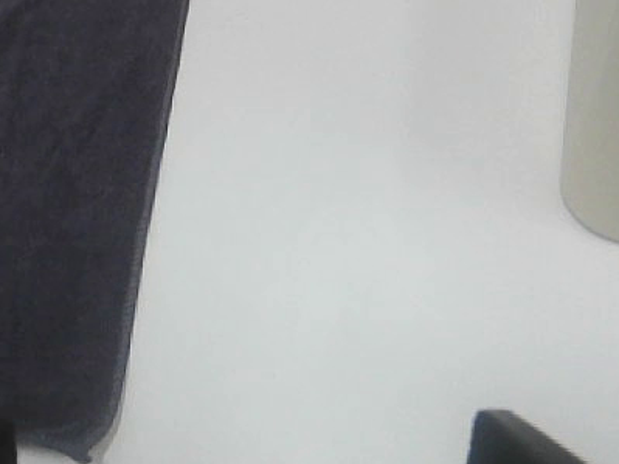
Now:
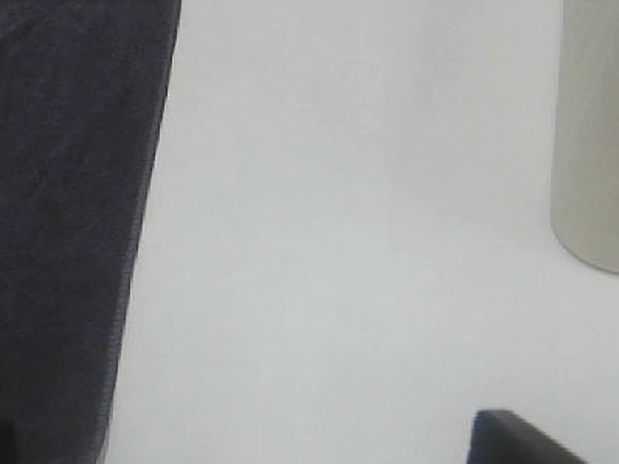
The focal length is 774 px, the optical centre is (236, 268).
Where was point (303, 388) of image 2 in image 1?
[313, 357]
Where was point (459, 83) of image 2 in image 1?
[474, 52]
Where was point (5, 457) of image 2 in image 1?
on the gripper
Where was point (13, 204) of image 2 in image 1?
[27, 173]
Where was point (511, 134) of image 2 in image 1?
[525, 104]
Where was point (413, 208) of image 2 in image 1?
[425, 179]
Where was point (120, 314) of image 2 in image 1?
[133, 282]
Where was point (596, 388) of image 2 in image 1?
[604, 359]
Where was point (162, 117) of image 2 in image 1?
[175, 86]
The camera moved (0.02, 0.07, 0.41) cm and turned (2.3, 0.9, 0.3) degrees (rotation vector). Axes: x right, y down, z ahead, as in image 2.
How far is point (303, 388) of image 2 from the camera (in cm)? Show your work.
Same point in image 1: (313, 357)
Lens distortion: small
Without the rotation = (313, 357) rotated by (-2.3, -0.9, -0.3) degrees = (302, 388)
Parallax in x = 302 - 303 = -1 px, too small to triangulate
Depth by eye ≈ 36.0 cm
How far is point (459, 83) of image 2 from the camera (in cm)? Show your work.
Same point in image 1: (474, 52)
Lens distortion: small
Without the rotation = (474, 52) rotated by (-2.3, -0.9, -0.3) degrees = (457, 85)
Parallax in x = 457 - 459 = -2 px, too small to triangulate
Depth by eye ≈ 46.5 cm
